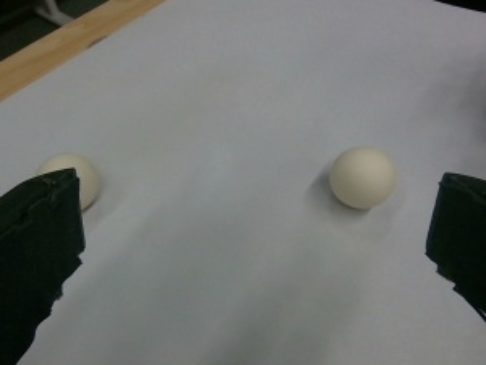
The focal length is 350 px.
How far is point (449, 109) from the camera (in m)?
0.294
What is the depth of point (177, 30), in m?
0.386
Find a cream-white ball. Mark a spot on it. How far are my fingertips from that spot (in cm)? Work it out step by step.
Where the fingertips would meet: at (251, 193), depth ≈ 11.4 cm
Cream-white ball: at (363, 171), depth ≈ 21.2 cm
Forward = object depth - fingertip depth = 21.2 - 11.4 = 9.8 cm
Right of the fingertips ≈ 7.6 cm
Down from the fingertips ≈ -0.7 cm
Distance = sqrt(forward^2 + right^2 + down^2) = sqrt(9.8^2 + 7.6^2 + (-0.7)^2) = 12.4 cm
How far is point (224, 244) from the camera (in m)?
0.225
